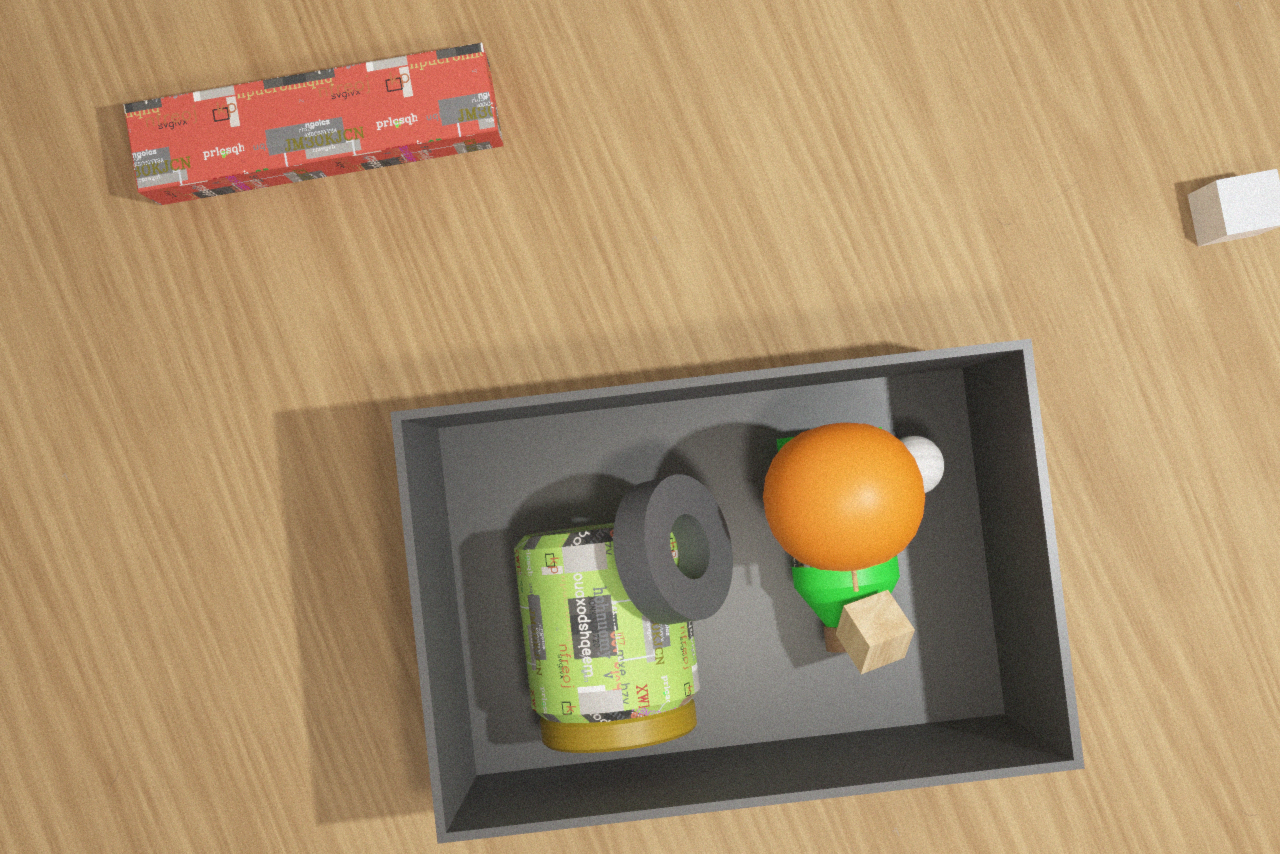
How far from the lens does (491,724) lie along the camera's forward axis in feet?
2.412

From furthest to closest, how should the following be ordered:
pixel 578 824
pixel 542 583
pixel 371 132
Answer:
pixel 371 132, pixel 542 583, pixel 578 824

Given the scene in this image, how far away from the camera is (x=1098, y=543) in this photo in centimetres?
74.2

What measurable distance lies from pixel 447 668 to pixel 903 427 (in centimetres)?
27.9

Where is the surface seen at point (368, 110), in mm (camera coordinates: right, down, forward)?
(-144, -168, 712)

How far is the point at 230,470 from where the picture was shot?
2.436ft

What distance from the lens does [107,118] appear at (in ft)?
2.456

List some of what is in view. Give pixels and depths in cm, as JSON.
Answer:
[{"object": "cube", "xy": [874, 631], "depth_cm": 66.2}, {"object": "jar", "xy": [599, 648], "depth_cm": 65.0}]

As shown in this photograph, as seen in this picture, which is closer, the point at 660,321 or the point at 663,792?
the point at 663,792

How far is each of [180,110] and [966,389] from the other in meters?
0.449

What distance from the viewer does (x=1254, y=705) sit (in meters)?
0.739

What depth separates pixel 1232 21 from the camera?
751 millimetres

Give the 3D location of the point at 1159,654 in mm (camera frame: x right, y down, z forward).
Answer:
(286, 125, 740)

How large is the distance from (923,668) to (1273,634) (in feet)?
0.639

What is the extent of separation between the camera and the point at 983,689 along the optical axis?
28.99 inches

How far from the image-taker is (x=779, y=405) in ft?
2.432

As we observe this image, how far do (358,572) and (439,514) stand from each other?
6.8cm
